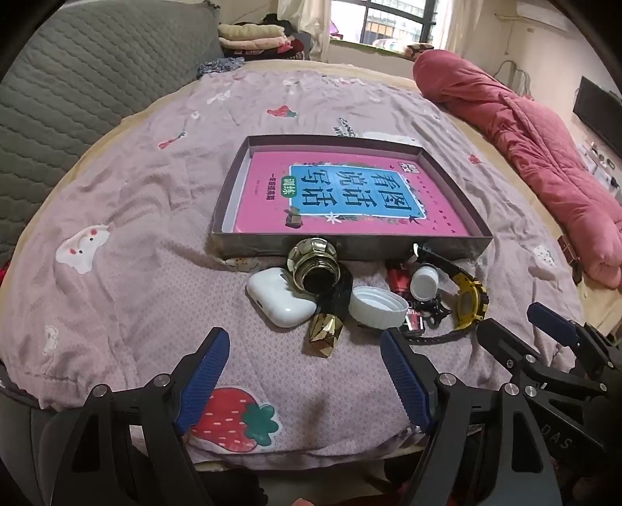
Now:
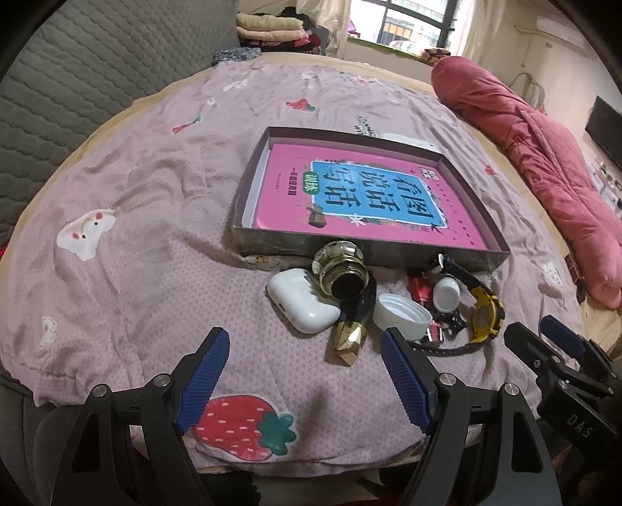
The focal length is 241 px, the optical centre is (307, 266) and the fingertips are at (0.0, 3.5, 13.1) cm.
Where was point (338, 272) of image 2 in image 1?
[308, 267]
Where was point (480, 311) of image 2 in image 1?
[463, 297]
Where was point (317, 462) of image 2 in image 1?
[303, 454]
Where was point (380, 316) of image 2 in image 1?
[355, 308]
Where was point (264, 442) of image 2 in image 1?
[249, 433]
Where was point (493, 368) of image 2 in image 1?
[480, 354]
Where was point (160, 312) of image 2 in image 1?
[150, 315]
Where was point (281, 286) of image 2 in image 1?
[259, 284]
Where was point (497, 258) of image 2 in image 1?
[479, 244]
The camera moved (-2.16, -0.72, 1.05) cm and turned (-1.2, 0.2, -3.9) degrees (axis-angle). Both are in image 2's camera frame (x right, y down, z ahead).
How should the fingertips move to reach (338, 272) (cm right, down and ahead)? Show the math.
Match in image 1: (308, 267)
Lens distortion: small
Without the rotation = (308, 267) rotated by (1.2, -0.2, 3.9) degrees = (307, 262)
Shift in x = 307 - 338 = -31 px
Pixels from centre = 307 - 307 = 0 px
Depth = (focal length · move right - pixels from centre · move ahead) / shift = (241 · (-2.16) - 0 · 1.05) / (-31) = (-520.56 - 0) / (-31) = -520.56 / (-31) = 16.8 cm
Right of the camera = (x - centre x) · depth / focal length = (338 - 307) · 16.8 / 241 = 2.2 cm
Down from the camera = (y - centre y) · depth / focal length = (272 - 266) · 16.8 / 241 = 0.4 cm
Offset = (right, down, depth) - fingertips = (2.2, 0.4, 16.8) - (0.0, 3.5, 13.1) = (2.2, -3.1, 3.7) cm
If I closed now, would that point be between the fingertips? no
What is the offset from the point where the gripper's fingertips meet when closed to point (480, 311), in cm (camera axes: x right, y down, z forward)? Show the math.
Match in image 1: (463, 297)
Lens distortion: too large to triangulate
Estimated depth ≈ 19.8 cm
Right of the camera ≈ 17.8 cm
Down from the camera ≈ 4.6 cm
Offset = (right, down, depth) - fingertips = (17.8, 4.6, 19.8) - (0.0, 3.5, 13.1) = (17.8, 1.1, 6.7) cm
If I closed now, would that point be between the fingertips? no
